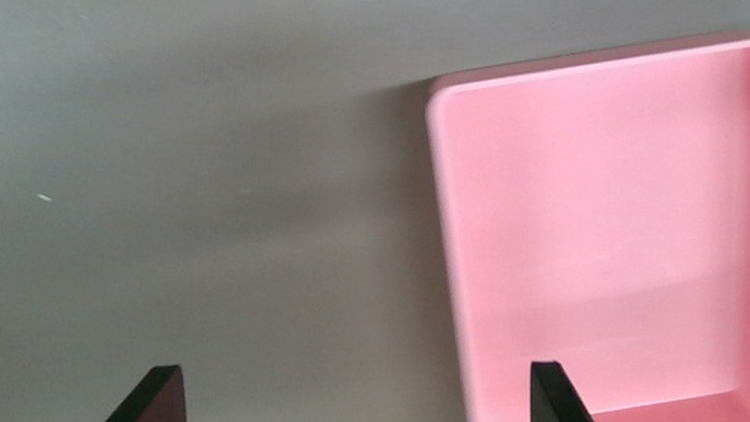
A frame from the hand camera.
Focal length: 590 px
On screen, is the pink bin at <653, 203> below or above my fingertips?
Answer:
Above.
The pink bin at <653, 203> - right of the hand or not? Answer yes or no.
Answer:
Yes.
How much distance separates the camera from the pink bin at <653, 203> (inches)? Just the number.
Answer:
17
